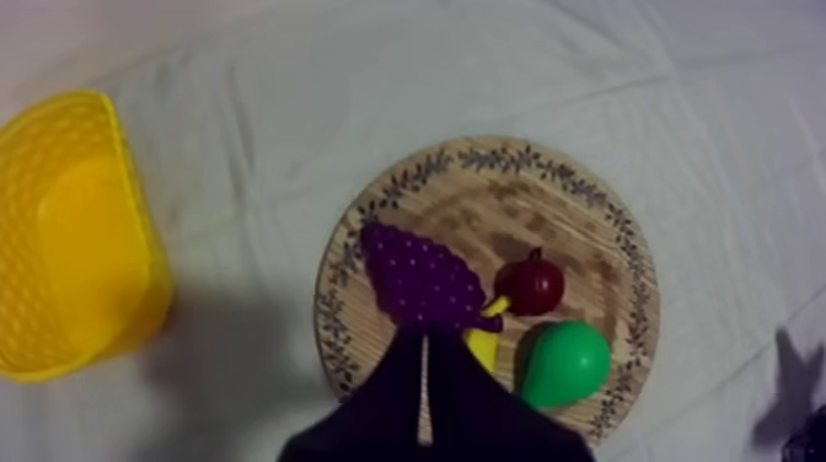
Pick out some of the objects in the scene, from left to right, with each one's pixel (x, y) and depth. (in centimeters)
yellow plastic basket: [85, 275], 38.5 cm
purple toy grapes: [413, 278], 37.4 cm
yellow toy banana: [482, 344], 38.5 cm
round wooden board: [492, 200], 44.1 cm
red toy fruit: [534, 285], 38.7 cm
green toy pear: [568, 361], 36.2 cm

